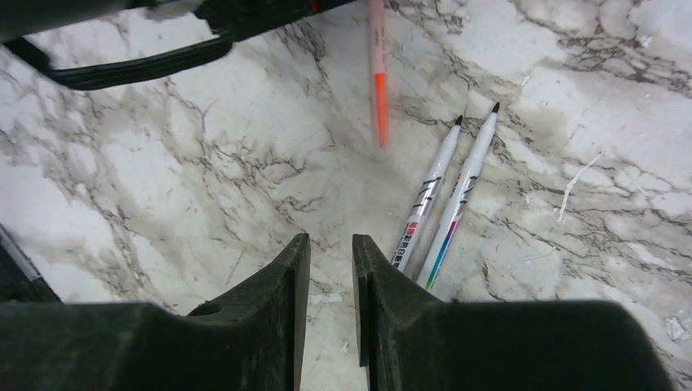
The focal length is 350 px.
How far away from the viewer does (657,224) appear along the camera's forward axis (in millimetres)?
177

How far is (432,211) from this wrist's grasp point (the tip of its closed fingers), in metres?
0.085

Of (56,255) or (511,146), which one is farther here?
(56,255)

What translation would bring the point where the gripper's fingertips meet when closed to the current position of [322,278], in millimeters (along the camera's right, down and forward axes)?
(-10, 34, 82)

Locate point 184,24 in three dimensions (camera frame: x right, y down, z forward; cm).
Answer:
(-13.1, -13.9, 28.0)

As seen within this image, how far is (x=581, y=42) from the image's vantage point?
0.630 feet

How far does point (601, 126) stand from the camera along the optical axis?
0.613ft

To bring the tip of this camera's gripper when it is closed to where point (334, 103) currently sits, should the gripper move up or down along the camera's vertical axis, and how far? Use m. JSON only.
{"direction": "up", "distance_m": 0.082}

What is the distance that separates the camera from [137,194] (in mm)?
286

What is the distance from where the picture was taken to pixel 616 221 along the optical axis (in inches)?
7.17

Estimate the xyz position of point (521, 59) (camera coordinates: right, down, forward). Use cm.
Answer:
(9.9, -8.0, 20.1)

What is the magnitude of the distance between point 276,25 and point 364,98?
0.084 m

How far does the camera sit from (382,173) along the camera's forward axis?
223 millimetres

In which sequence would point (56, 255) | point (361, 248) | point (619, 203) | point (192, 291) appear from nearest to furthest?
1. point (361, 248)
2. point (619, 203)
3. point (192, 291)
4. point (56, 255)

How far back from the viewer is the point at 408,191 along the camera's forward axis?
0.217m

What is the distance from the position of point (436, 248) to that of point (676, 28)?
0.545ft

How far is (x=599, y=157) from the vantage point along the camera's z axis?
186 mm

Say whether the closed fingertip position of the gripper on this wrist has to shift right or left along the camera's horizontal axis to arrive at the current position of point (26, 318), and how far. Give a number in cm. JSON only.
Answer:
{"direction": "left", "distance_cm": 2.4}

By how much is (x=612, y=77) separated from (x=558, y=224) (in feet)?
0.273

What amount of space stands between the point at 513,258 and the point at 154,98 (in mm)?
289

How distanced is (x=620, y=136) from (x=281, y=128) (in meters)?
0.201

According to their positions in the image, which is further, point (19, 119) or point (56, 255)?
point (19, 119)

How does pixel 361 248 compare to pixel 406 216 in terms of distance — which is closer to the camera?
pixel 361 248

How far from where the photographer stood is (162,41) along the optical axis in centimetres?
28.7

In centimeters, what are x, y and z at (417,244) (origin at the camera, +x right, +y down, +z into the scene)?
(4.1, 2.8, 21.3)

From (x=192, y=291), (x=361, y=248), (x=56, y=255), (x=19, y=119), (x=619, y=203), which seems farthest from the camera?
(x=19, y=119)

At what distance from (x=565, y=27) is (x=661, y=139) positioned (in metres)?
0.078
